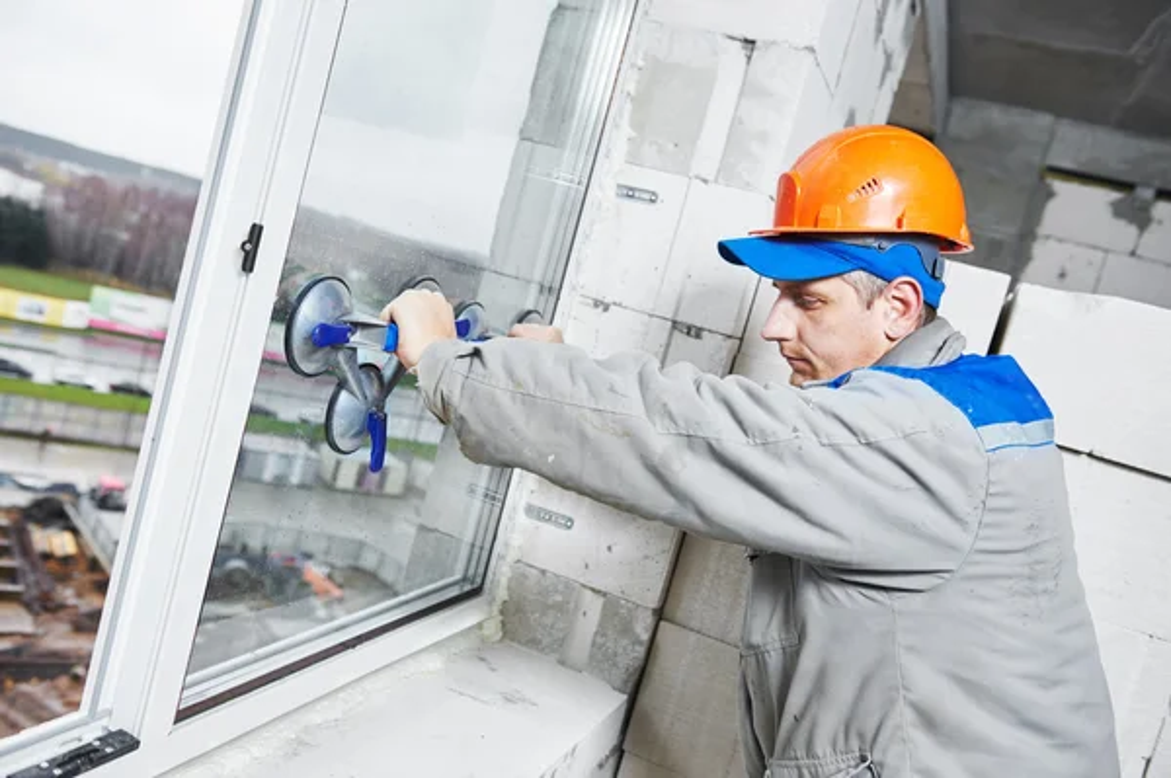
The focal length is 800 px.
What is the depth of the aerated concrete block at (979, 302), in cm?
168.8
